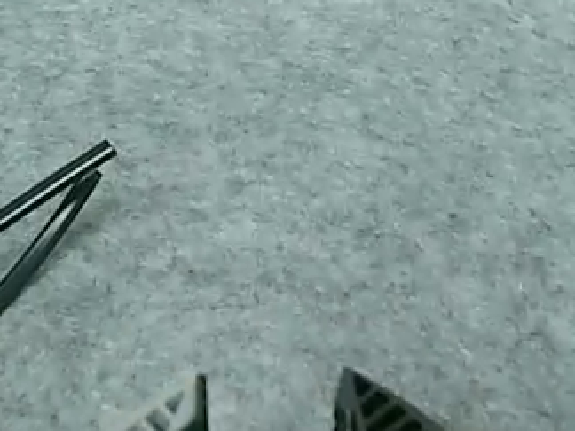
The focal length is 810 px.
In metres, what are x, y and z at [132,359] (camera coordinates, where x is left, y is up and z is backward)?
(0.035, -0.032, -0.178)

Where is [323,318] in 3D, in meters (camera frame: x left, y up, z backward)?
(-0.009, -0.025, -0.195)

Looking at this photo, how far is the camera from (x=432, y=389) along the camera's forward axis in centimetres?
19.2

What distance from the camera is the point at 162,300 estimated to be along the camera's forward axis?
7.42 inches

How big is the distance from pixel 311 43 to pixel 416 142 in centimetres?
4.7

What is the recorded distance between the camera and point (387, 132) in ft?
0.791

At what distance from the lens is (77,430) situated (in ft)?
0.549

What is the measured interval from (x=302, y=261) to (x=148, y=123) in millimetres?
58

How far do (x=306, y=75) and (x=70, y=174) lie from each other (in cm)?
8.9

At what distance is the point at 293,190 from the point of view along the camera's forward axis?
21.8cm

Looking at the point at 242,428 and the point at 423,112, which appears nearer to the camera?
the point at 242,428

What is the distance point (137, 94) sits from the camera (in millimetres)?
226

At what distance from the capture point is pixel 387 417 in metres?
0.114

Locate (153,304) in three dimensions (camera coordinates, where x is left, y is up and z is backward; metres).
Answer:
(0.031, -0.021, -0.187)

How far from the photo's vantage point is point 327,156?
229 millimetres

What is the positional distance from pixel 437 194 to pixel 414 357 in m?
0.055

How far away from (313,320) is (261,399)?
0.025 m

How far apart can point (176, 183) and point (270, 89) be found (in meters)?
0.047

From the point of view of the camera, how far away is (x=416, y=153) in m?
0.238
